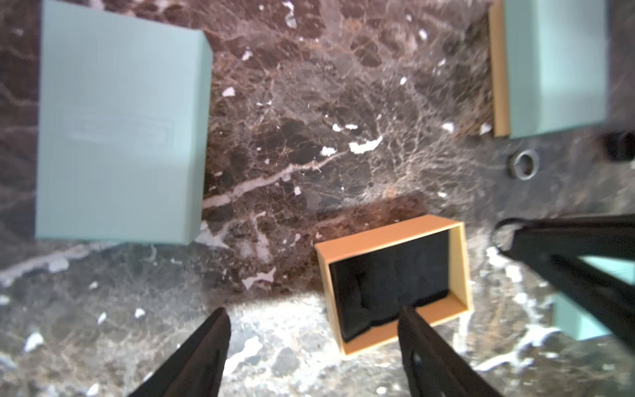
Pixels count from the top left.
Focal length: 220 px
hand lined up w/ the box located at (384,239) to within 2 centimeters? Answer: Nope
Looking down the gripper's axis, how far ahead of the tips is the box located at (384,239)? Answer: 0.032 meters
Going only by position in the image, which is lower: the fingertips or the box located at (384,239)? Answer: The fingertips
